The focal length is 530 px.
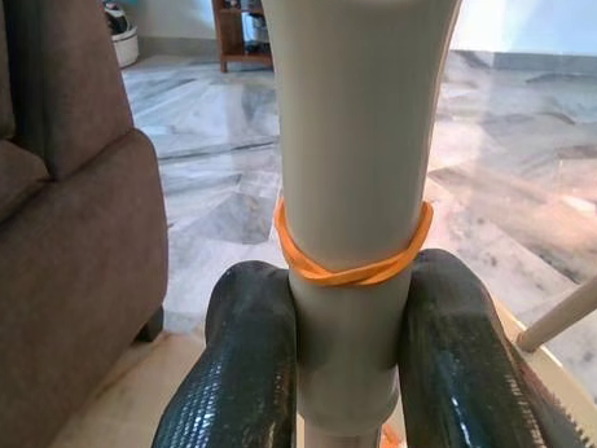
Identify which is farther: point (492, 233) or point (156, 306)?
point (492, 233)

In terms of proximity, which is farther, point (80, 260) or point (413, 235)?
point (80, 260)

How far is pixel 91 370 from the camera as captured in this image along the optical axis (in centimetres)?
88.1

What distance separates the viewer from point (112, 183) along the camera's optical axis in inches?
33.61

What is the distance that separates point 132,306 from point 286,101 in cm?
95.4

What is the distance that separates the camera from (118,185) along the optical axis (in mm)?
863

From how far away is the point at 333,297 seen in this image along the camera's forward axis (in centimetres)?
7.9

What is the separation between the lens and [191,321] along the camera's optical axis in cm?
117.7

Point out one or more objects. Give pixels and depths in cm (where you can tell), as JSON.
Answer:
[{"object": "orange rubber band", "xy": [351, 276]}, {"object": "broom handle", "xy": [349, 207], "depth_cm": 7.0}]

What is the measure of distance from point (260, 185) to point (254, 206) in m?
0.119

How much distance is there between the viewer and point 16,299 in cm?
70.3

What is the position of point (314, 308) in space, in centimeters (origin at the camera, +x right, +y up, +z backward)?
(0.2, -1.3, -8.3)

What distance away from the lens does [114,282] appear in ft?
2.902

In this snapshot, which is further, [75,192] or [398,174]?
[75,192]

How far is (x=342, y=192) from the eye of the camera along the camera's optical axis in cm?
6.9

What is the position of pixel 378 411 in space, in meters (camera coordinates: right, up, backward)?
(0.016, -0.037, -0.102)

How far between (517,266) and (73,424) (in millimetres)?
1034
